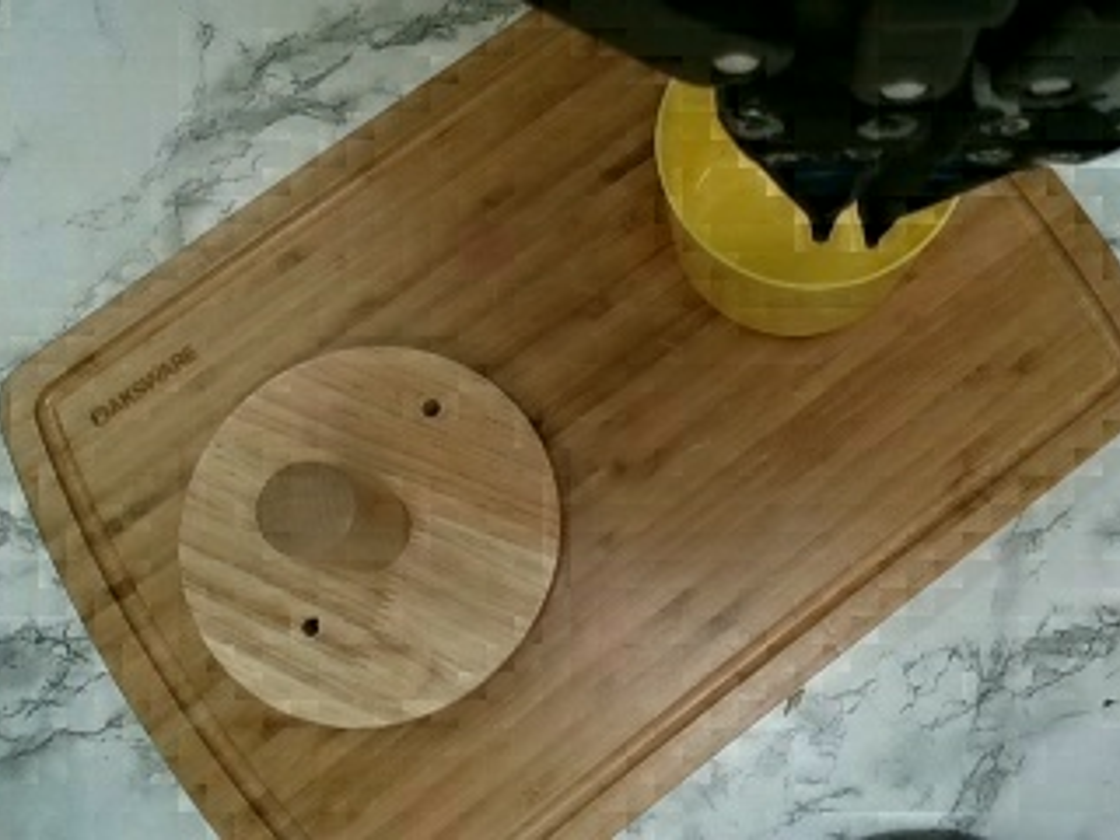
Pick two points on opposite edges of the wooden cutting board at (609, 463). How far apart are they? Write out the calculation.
Physical span: about 29.8 cm
Edges: (372, 124), (775, 701)
Apparent span = sqrt((775 - 372)^2 + (701 - 124)^2) = 704 px
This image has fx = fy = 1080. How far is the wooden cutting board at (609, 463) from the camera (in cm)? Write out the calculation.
Distance = focal length * physical span / apparent span = 1080 * 29.8 / 704 = 45.7 cm
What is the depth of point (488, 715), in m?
0.41
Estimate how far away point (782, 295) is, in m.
0.39
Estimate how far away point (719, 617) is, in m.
0.42
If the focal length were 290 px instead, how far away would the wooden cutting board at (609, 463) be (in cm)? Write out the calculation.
Distance = focal length * physical span / apparent span = 290 * 29.8 / 704 = 12.3 cm
